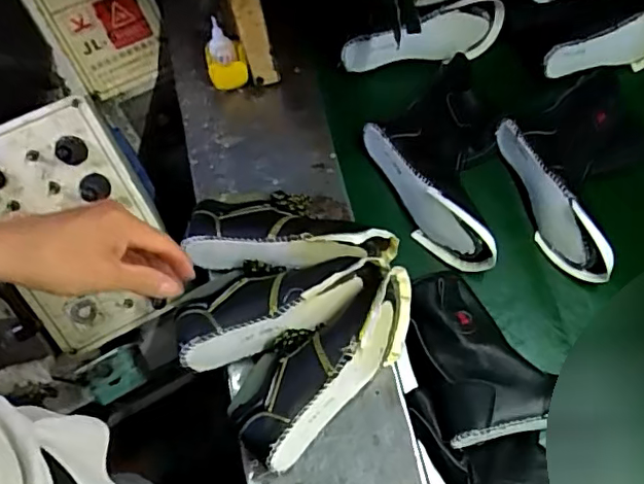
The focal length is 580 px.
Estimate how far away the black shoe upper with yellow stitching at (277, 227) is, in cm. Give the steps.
Edge pixels: (181, 244), (397, 238)
Real span ≈ 30.6 cm
Apparent span = √((397 − 181)² + (244 − 238)²) = 216 px
Depth = focal length × real span ÷ apparent span = 580 × 30.6 ÷ 216 = 82.2 cm
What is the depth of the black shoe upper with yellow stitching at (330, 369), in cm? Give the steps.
Edge pixels: (409, 276), (243, 446)
Real span ≈ 30.5 cm
Apparent span = √((409 − 243)² + (446 − 276)²) = 238 px
Depth = focal length × real span ÷ apparent span = 580 × 30.5 ÷ 238 = 74.3 cm
